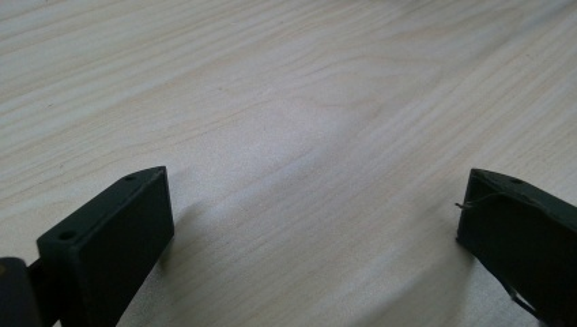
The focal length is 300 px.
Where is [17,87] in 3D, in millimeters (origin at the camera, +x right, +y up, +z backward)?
(-116, 32, -125)

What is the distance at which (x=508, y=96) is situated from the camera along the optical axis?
4.80 inches

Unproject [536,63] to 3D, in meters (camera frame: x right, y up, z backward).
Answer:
(0.110, 0.044, -0.130)

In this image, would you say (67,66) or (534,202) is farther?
(67,66)

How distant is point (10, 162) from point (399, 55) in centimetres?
16.3

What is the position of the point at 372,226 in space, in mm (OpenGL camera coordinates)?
(28, -21, -99)

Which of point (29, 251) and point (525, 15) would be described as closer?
point (29, 251)

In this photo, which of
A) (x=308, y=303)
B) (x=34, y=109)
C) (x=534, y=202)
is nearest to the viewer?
(x=534, y=202)

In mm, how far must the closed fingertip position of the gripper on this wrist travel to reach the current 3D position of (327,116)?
27

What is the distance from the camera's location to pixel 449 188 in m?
0.10

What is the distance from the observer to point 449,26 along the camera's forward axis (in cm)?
14.0

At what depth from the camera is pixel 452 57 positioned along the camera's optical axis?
13.1 cm

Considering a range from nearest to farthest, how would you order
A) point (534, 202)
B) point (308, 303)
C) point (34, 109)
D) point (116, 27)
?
point (534, 202), point (308, 303), point (34, 109), point (116, 27)

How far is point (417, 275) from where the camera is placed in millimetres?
92

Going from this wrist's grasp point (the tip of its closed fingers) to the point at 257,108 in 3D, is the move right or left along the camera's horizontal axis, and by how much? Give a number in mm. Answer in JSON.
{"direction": "left", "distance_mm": 22}

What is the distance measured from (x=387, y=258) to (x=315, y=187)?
3.3 cm

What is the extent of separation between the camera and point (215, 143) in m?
0.11

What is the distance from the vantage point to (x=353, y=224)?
99 millimetres

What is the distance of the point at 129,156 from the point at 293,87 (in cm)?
7.0

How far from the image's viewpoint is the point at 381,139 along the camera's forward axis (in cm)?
11.3

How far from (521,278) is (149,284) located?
100 millimetres

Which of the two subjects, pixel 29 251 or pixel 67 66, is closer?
pixel 29 251

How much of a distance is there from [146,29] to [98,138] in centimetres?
6.1

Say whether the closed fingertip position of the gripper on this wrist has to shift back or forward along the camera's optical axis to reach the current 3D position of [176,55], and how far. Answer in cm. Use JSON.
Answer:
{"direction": "forward", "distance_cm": 2.0}

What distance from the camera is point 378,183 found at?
0.11 metres

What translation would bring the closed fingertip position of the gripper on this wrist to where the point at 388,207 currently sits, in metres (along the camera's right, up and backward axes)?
(0.025, -0.008, 0.012)
